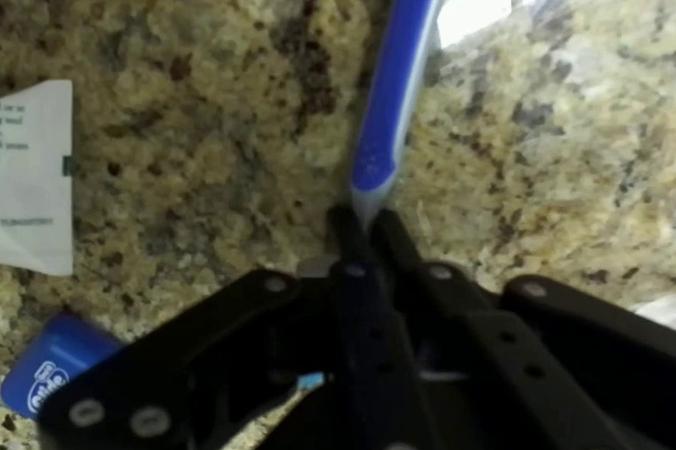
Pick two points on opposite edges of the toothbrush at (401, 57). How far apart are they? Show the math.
True size ≈ 1.2 cm
Edge pixels: (380, 51), (424, 64)
Size in pixels = √((424 - 380)² + (64 - 51)²) = 46 px
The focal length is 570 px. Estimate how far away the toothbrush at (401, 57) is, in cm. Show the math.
Distance from the camera = focal length · true size / size in pixels = 570 · 1.2 / 46 = 14.9 cm
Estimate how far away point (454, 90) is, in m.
0.153
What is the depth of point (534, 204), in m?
0.165
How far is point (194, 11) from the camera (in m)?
0.149
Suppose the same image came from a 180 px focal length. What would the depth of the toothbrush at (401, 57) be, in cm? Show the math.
Distance from the camera = focal length · true size / size in pixels = 180 · 1.2 / 46 = 4.7 cm
